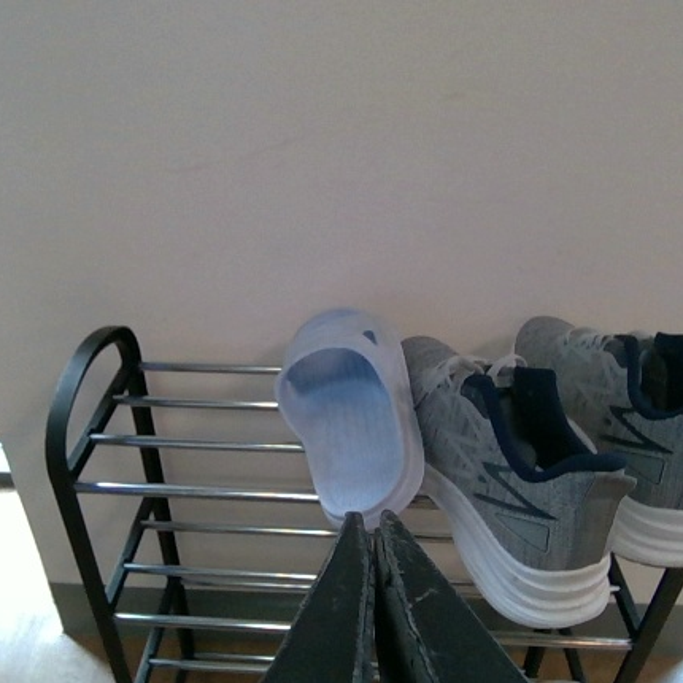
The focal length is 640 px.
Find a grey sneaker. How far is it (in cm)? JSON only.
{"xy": [523, 488], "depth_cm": 34.0}
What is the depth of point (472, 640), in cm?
7.1
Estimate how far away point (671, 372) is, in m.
0.42
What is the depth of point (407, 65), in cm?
48.0
